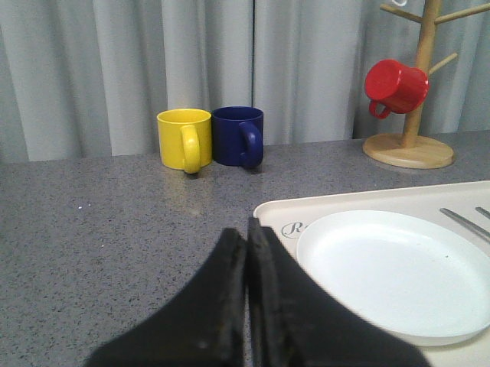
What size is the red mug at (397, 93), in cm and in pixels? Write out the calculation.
Actual size ≈ 8.7 cm
Edges: (390, 59), (402, 113)
Apparent size = √((402 − 390)² + (113 − 59)²) = 55 px
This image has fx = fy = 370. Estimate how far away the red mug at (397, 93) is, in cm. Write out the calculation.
Depth = focal length × actual size / apparent size = 370 × 8.7 / 55 = 58.5 cm
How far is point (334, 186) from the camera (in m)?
0.556
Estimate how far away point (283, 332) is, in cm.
6.7
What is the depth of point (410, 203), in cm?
50.4
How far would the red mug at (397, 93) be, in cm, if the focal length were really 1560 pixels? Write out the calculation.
Depth = focal length × actual size / apparent size = 1560 × 8.7 / 55 = 246.8 cm
